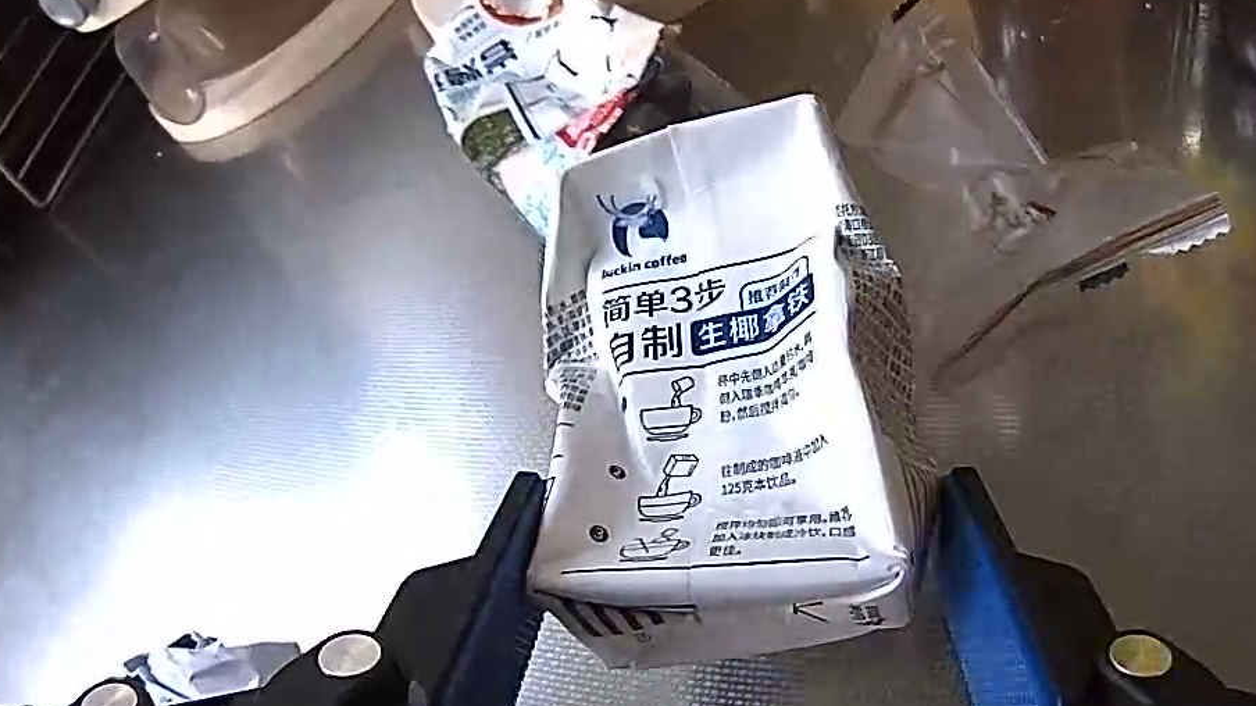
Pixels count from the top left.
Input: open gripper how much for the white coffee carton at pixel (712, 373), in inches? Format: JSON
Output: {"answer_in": 2.0}
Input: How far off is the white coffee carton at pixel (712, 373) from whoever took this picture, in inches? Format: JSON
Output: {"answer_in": 4.7}
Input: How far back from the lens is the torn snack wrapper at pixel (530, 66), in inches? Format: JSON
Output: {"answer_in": 8.4}
